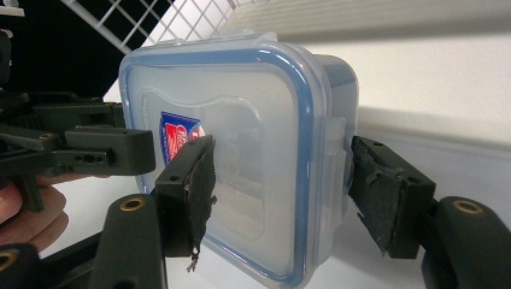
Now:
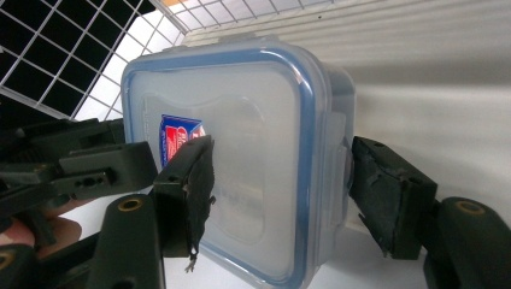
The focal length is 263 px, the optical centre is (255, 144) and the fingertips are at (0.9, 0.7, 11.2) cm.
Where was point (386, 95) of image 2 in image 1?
[399, 50]
